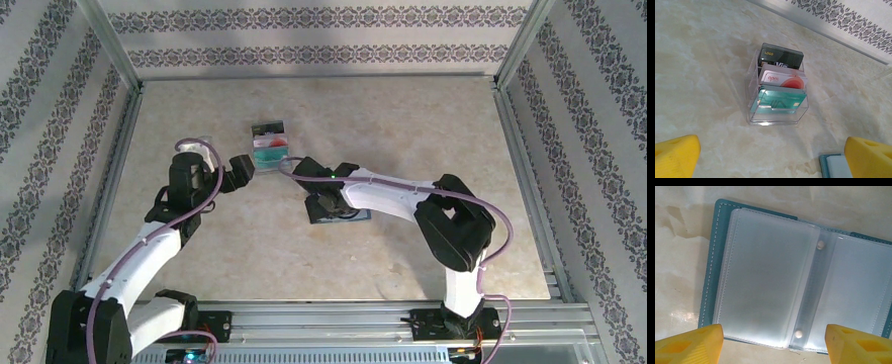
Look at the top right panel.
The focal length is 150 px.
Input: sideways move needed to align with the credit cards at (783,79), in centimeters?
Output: Right by 1.8 centimeters
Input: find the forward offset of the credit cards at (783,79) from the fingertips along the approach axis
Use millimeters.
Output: About 164 millimeters
